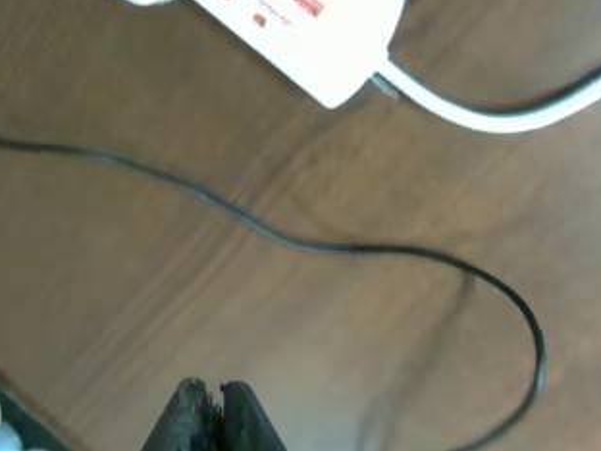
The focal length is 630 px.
Prompt: I need to know which is nearer the camera, the point at (x=542, y=176) or the point at (x=220, y=347).
Response: point at (x=542, y=176)

Prompt: From the camera, how far is the point at (x=465, y=311) in inches? Roughly is fine. Number only.
Response: 15

Prompt: Of the two, the point at (x=455, y=101) and the point at (x=74, y=371), which is closest to the camera?
Response: point at (x=455, y=101)

Prompt: So how far away from us is the point at (x=33, y=162) in this picture in inches? Roughly is fine. Number only.
Response: 15

Prompt: Measure how far the point at (x=438, y=135) and the point at (x=542, y=176) are from each other. Measure in inches. Roughly is fine. Number only.
Response: 2

Prompt: What depth does the camera see the point at (x=438, y=135) at in inches? Roughly is fine. Number only.
Response: 14

